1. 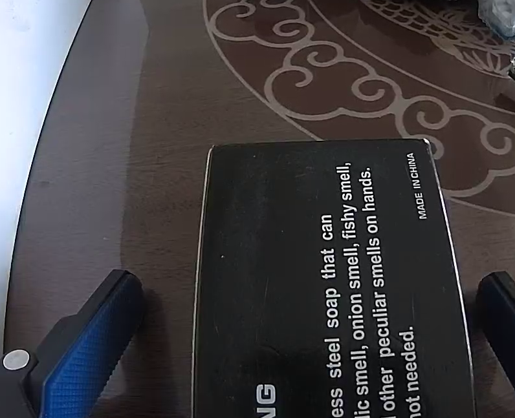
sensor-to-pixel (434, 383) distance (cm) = 7.0
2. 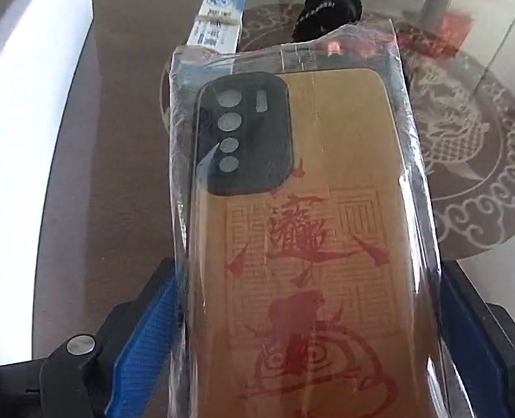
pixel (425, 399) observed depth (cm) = 9.0
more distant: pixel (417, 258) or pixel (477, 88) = pixel (477, 88)
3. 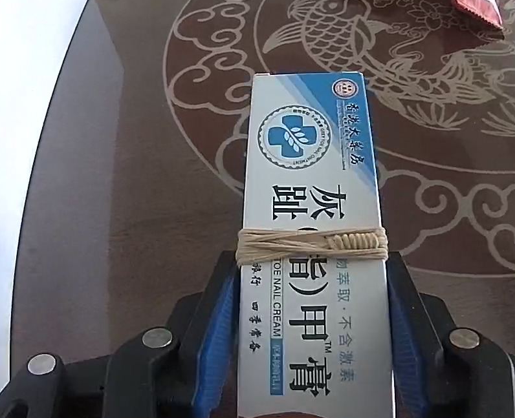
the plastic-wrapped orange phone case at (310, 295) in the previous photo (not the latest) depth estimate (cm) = 10.6
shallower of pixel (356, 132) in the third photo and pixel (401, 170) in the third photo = pixel (356, 132) in the third photo
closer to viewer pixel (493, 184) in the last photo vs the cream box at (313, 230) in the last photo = cream box at (313, 230) in the last photo
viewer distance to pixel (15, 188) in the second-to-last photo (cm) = 17.6
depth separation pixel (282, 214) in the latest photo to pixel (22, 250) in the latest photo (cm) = 5.5
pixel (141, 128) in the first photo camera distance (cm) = 15.8
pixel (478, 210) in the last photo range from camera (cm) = 15.3
